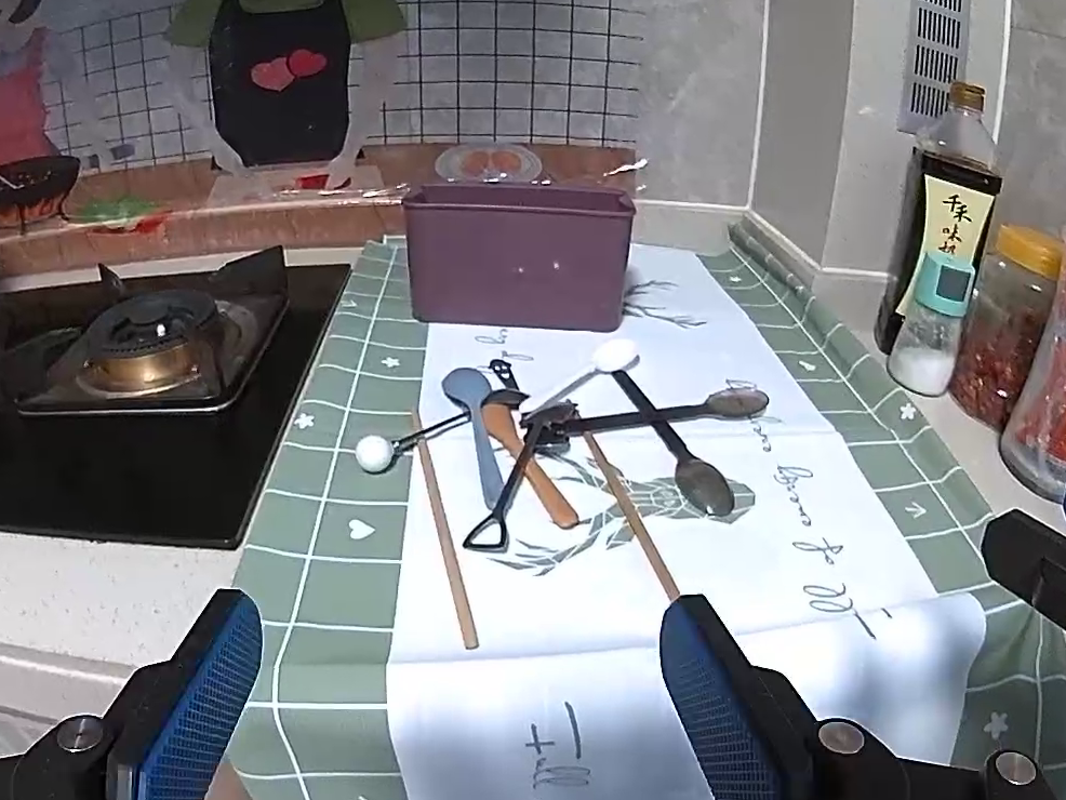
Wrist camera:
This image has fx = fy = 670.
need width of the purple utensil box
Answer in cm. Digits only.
18.3
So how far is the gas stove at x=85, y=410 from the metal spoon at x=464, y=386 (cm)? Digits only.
29.0
